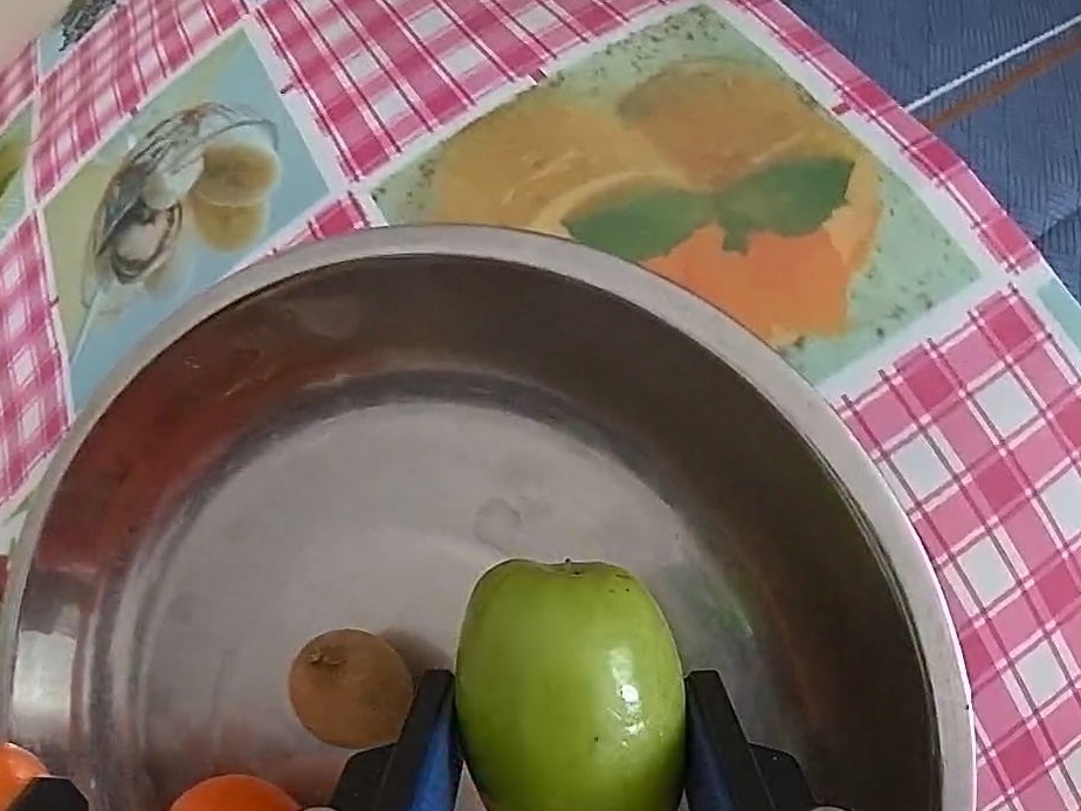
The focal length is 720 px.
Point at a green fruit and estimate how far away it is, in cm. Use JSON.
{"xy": [573, 722], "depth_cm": 9.8}
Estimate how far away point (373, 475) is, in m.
0.165
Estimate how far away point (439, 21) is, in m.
0.190
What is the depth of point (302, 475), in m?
0.169
